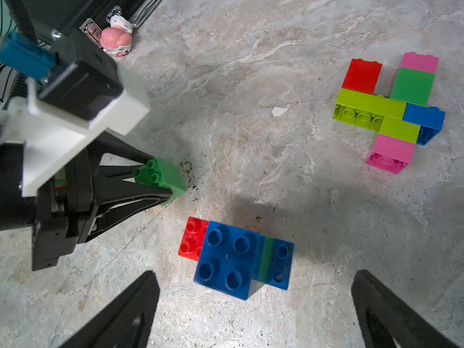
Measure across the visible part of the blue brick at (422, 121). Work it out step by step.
True size ≈ 3.7 cm
Edge pixels: (418, 143), (426, 107)
Size in the image = √((426 - 418)² + (143 - 107)²) = 37 px
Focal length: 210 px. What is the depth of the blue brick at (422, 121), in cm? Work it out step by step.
Depth = focal length × true size / size in the image = 210 × 3.7 / 37 = 21.0 cm
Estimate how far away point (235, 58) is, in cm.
32.9
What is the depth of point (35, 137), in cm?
13.0
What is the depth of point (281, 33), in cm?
32.8
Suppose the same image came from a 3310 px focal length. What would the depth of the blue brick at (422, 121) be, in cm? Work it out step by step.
Depth = focal length × true size / size in the image = 3310 × 3.7 / 37 = 331.0 cm
